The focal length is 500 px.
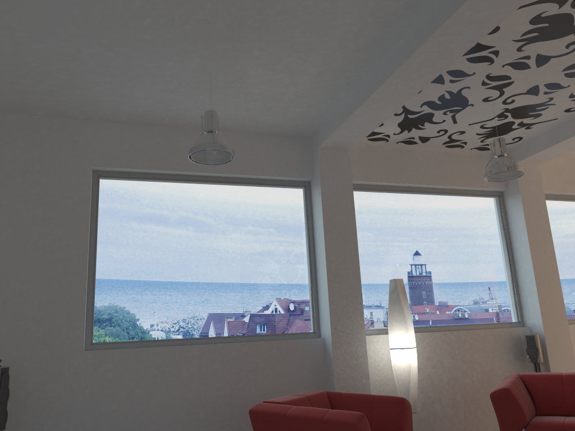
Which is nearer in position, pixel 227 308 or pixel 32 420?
pixel 32 420

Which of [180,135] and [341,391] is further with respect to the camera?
[180,135]

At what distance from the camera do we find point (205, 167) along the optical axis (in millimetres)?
5410

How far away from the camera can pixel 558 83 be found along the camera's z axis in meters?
4.87

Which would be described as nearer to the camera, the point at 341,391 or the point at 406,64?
the point at 406,64

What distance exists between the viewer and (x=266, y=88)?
467cm

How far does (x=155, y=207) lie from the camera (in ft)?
17.3

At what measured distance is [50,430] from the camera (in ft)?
14.3

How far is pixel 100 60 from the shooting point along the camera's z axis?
4.08m

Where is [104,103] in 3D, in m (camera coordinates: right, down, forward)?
(-1.76, -1.08, 4.79)

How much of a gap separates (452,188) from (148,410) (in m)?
4.46

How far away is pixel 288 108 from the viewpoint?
5.10 metres

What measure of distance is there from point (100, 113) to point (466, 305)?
477 cm

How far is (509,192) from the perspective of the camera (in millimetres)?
6658

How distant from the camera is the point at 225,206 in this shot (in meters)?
5.51

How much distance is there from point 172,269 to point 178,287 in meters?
0.20

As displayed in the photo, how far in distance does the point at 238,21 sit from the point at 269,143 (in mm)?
2150

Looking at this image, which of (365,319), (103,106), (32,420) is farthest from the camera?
(365,319)

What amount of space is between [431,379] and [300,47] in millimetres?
3906

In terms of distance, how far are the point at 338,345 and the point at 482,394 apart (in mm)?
1985

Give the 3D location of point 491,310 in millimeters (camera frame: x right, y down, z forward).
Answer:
(2574, 1193, 6280)

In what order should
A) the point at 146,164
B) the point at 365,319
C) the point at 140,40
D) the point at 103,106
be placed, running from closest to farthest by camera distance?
the point at 140,40
the point at 103,106
the point at 146,164
the point at 365,319

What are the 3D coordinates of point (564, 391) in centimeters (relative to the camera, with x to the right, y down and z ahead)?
(268, 171, 483)
